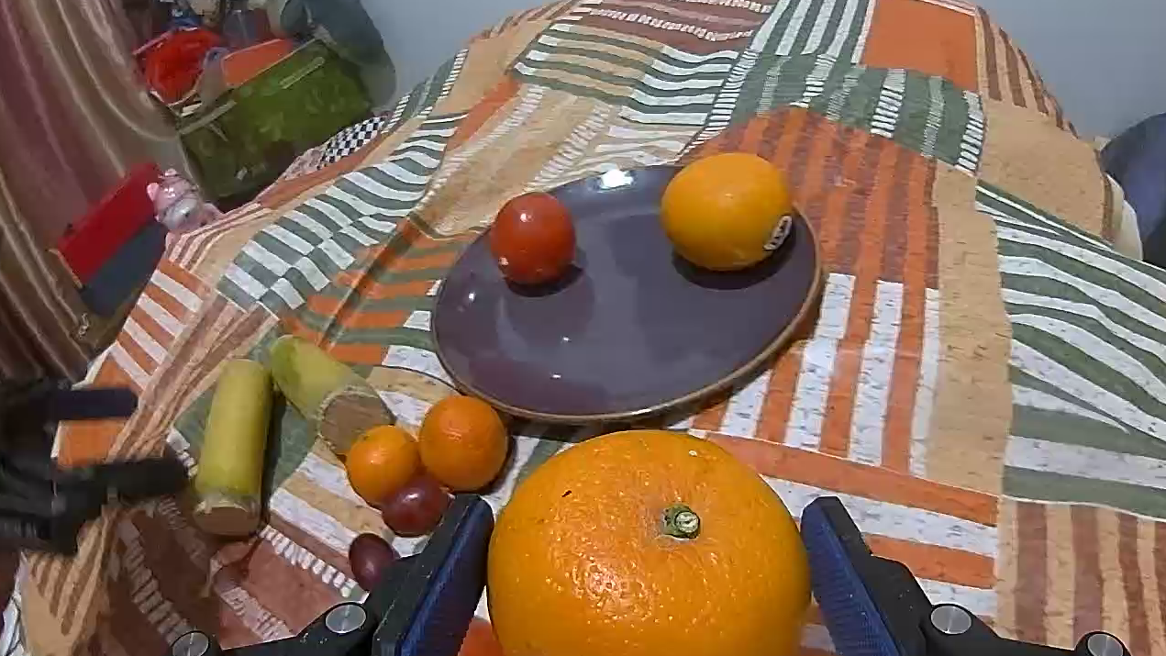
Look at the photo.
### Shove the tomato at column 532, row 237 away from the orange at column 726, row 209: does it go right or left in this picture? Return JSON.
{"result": "left"}

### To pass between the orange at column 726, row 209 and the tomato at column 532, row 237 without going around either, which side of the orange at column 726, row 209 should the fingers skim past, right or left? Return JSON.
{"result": "left"}

